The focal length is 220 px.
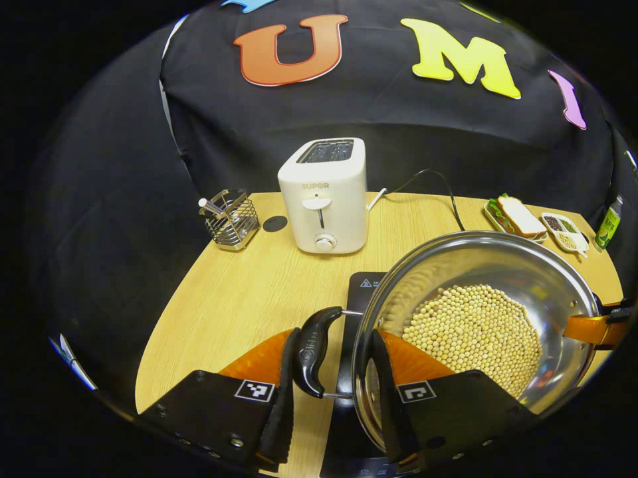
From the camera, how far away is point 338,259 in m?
0.34

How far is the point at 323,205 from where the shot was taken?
0.877 ft

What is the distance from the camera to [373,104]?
1.313 feet

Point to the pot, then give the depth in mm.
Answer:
(478, 325), 156 mm

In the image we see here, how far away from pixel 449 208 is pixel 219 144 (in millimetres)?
641

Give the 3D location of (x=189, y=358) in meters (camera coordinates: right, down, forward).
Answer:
(-0.192, 0.188, 0.214)

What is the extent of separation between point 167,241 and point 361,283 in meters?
0.60

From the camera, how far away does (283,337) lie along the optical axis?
0.13 meters

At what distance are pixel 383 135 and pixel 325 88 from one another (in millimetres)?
197

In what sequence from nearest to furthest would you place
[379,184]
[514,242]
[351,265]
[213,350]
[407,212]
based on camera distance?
[514,242] → [213,350] → [351,265] → [407,212] → [379,184]

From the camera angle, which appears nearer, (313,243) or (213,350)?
(213,350)

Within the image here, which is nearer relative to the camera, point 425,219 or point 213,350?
point 213,350

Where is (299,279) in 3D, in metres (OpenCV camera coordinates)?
(-0.030, 0.070, 0.314)

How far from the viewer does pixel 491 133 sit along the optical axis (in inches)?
14.15

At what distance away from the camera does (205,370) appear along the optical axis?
0.660 ft

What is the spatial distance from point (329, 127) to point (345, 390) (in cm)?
56.6

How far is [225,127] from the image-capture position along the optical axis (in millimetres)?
473

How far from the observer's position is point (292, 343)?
119 millimetres
